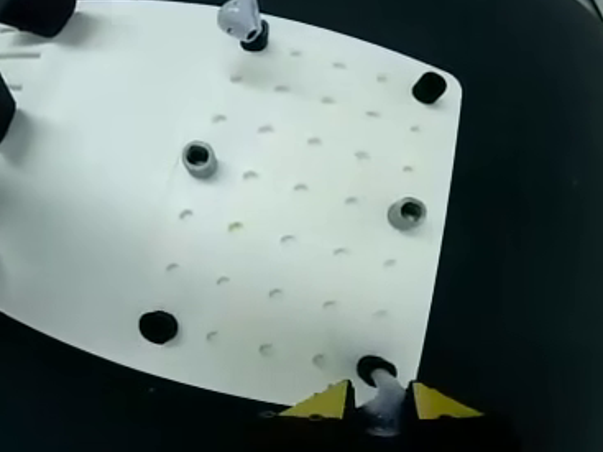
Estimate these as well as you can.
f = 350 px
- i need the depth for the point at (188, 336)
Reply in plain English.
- The distance from the camera to the point at (188, 336) comes out to 0.118 m.
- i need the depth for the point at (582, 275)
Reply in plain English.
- The distance from the camera to the point at (582, 275) comes out to 0.147 m.
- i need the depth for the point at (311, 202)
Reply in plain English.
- The distance from the camera to the point at (311, 202) comes out to 0.130 m.
